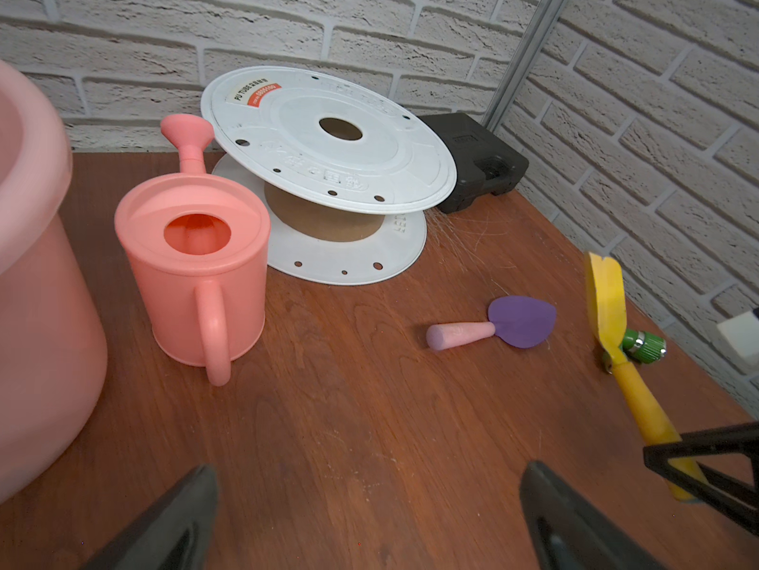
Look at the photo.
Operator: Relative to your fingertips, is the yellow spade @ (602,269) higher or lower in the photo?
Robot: Higher.
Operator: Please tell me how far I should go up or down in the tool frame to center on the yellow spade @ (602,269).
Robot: Down by 4.6 cm.
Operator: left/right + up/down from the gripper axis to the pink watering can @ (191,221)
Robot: Left by 12.4 cm, then up by 2.8 cm.
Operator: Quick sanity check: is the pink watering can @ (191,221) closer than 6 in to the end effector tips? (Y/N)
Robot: N.
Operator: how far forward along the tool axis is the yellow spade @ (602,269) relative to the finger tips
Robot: 25.3 cm.
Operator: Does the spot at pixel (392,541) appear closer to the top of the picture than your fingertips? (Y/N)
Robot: N.
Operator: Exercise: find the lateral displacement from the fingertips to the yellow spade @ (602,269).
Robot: Right by 24.7 cm.
